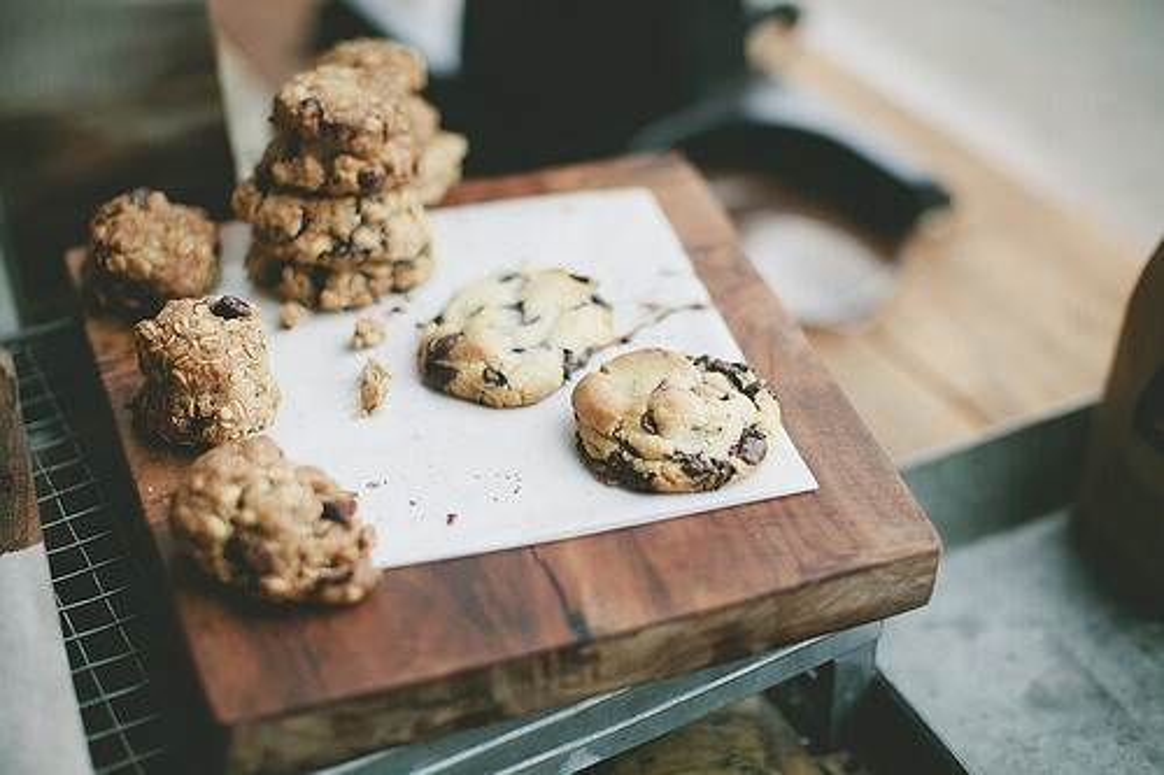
1. Planning a pinch grasp on the white parchment paper near (x=476, y=445): how wide is it? Answer in mm. Number only.
194
2. Check the length of the rough-textured cookie near (x=673, y=420). Answer in mm. Number only.
83
3. Find the distance between the walnut wood board near (x=566, y=582) and the camera. Answer in mm. Number only.
734
